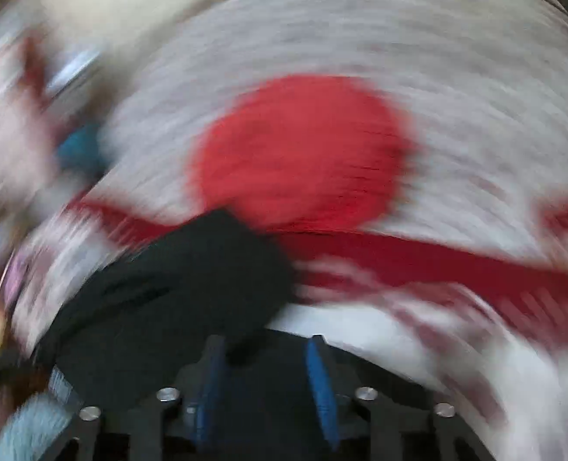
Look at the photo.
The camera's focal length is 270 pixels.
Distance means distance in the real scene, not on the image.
Operator: how far between the spot at pixel column 324, row 326 and the spot at pixel column 385, row 259
Robot: 103 millimeters
Operator: What is the distance between the camera and the spot at pixel column 415, row 392?
Robot: 139 millimeters
Operator: Say the depth of the spot at pixel column 324, row 326.
Robot: 218 millimeters
Operator: How far does the spot at pixel column 126, row 145 lie from the point of view of this shot?
Robot: 789 millimeters
Operator: What distance is the spot at pixel column 242, row 83 from the camera at?
Robot: 565 millimeters
Operator: If I'm looking through this camera, how far away is the spot at pixel column 312, row 172?
Robot: 368 millimeters
Operator: Of the spot at pixel column 152, row 404 and the spot at pixel column 385, row 259, which one is farther from the camera?
Robot: the spot at pixel column 385, row 259
